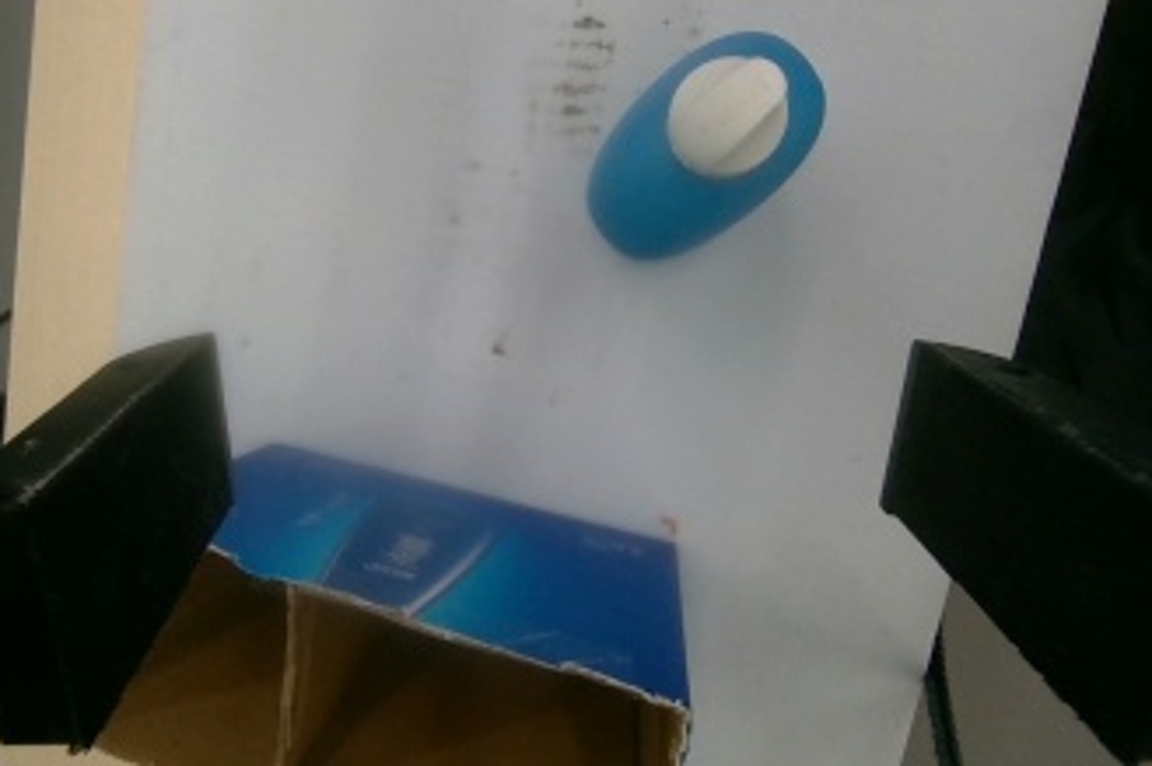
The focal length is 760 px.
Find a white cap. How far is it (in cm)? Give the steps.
Position in the image: (730, 103)
Opposite edges: (726, 57), (726, 176)
Span in pixels = 176 - 57 = 119 px
Real span ≈ 3.2 cm
Depth = focal length * real span / span in pixels = 760 * 3.2 / 119 = 20.4 cm
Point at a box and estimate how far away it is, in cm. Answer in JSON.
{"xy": [414, 624], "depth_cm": 28.2}
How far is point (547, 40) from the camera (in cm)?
40.4
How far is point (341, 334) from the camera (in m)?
0.446
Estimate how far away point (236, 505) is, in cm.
35.3
